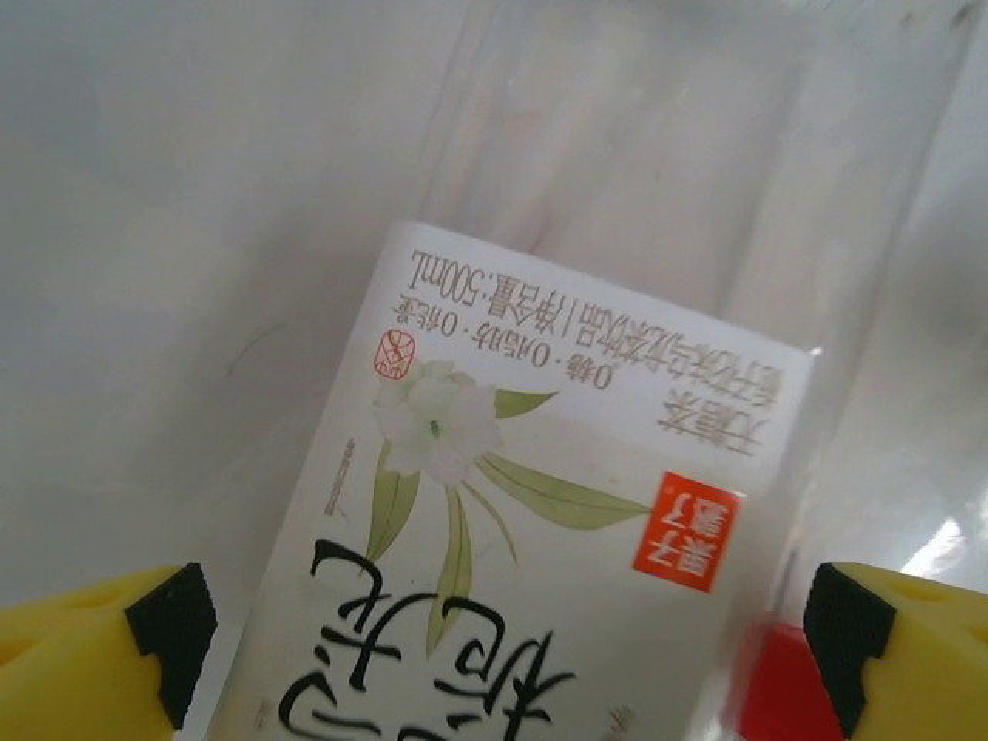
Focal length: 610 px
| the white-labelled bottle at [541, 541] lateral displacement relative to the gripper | 4 millimetres to the right. |
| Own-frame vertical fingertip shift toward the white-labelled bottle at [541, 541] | Up. |
